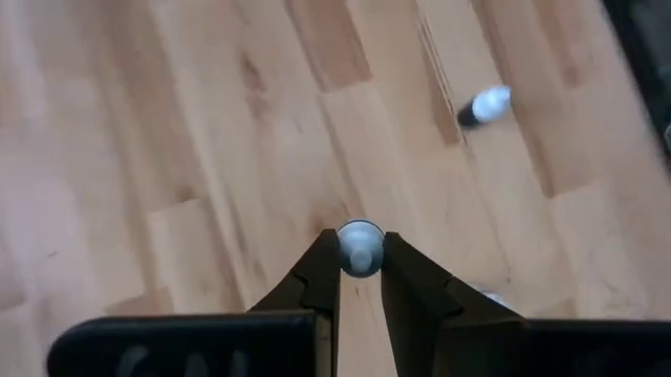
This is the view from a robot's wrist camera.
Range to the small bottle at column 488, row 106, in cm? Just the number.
20.3
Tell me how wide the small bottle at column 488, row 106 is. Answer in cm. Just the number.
1.8
